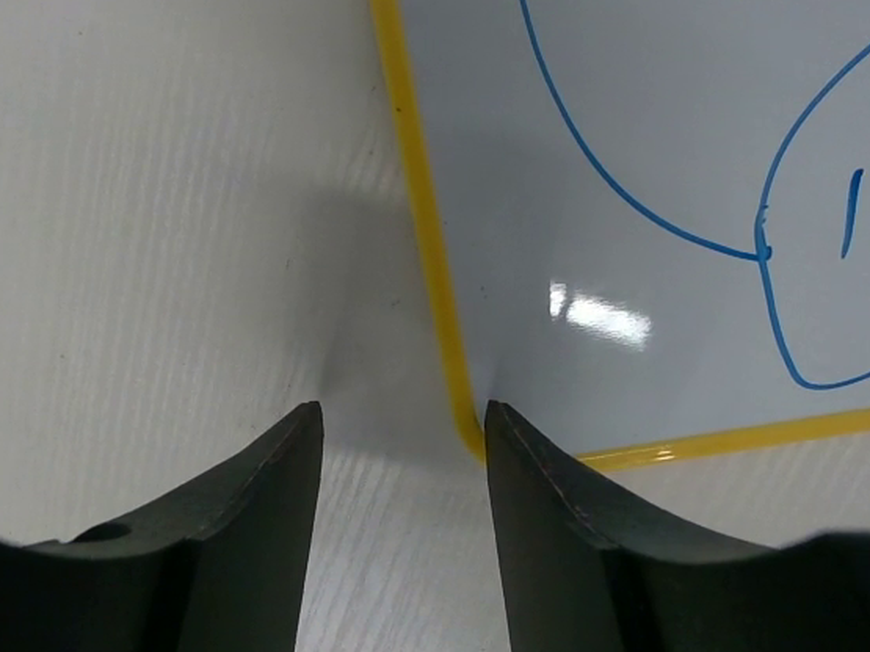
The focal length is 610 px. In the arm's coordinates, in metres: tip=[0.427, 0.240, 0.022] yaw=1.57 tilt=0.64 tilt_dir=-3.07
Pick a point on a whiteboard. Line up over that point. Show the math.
Whiteboard: at (663, 148)
Where the gripper would land: (403, 407)
Error right in the picture ≈ 0.060 m
Error up in the picture ≈ 0.064 m
Picture right, in the arm's axes = (cos(yaw), sin(yaw)) = (cos(1.57), sin(1.57)) = (0.001, 1.000)
Picture up, in the arm's axes = (-sin(yaw), cos(yaw)) = (-1.000, 0.001)
Move = error right × picture right + error up × picture up = 0.060 × (0.001, 1.000) + 0.064 × (-1.000, 0.001) = (-0.064, 0.060) m
New position = tip + move = (0.427, 0.240) + (-0.064, 0.060) = (0.363, 0.300) m
Length of the move = √((-0.064)² + 0.060²) = 0.088 m
Lined up before the move (within 0.02 m)? 0.088 ≥ 0.02, so no
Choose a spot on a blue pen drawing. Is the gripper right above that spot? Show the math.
Blue pen drawing: at (761, 253)
Where the gripper would land: (403, 407)
Error right in the picture ≈ 0.085 m
Error up in the picture ≈ 0.040 m
Picture right, in the arm's axes = (cos(yaw), sin(yaw)) = (cos(1.57), sin(1.57)) = (0.001, 1.000)
Picture up, in the arm's axes = (-sin(yaw), cos(yaw)) = (-1.000, 0.001)
Move = error right × picture right + error up × picture up = 0.085 × (0.001, 1.000) + 0.040 × (-1.000, 0.001) = (-0.040, 0.085) m
New position = tip + move = (0.427, 0.240) + (-0.040, 0.085) = (0.387, 0.325) m
Length of the move = √((-0.040)² + 0.085²) = 0.094 m
Lined up (within 0.02 m)? 0.094 ≥ 0.02, so no
